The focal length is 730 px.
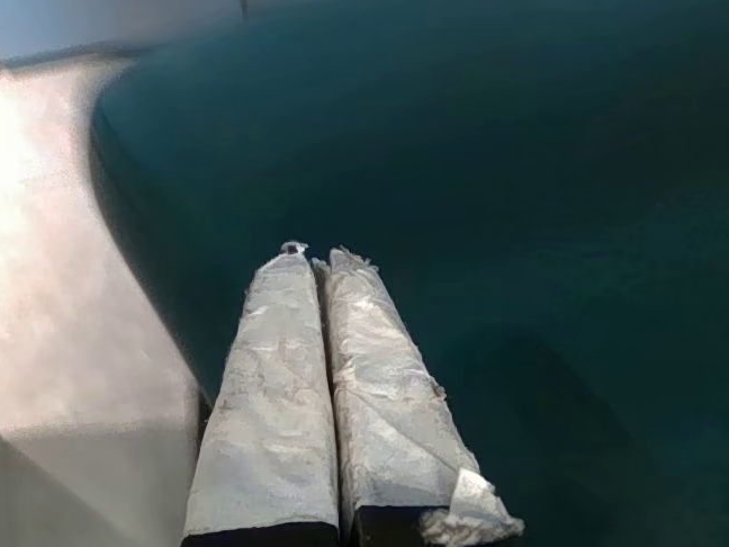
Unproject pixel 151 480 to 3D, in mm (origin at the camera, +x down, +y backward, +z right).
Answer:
(252, -849, -261)

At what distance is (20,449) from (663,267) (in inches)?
32.95

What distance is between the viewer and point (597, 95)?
341 mm

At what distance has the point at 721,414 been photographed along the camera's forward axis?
0.223 m

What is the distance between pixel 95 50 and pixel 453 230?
171.0 cm

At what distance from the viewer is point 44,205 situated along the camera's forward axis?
1272 millimetres

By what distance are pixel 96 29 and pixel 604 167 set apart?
168.8 cm

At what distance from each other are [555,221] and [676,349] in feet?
0.207

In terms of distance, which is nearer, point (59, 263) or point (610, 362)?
point (610, 362)

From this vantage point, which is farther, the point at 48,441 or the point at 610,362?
the point at 48,441

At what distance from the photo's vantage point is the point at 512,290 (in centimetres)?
24.9

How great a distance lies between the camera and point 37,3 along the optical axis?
5.283 feet

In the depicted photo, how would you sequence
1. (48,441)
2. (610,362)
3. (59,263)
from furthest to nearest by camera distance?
(59,263)
(48,441)
(610,362)

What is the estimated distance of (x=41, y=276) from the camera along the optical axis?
1.123 meters

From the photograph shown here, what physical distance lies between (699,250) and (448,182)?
8.9cm

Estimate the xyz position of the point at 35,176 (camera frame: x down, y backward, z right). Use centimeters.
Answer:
(-19.2, -134.7, -64.1)

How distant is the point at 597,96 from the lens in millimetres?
339

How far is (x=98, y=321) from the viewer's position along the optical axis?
1.056m

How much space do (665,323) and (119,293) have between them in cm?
98.6

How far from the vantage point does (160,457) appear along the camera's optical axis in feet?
2.876

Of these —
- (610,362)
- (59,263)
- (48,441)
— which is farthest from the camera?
(59,263)

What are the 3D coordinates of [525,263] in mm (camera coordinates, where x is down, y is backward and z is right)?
(-3, -259, 53)
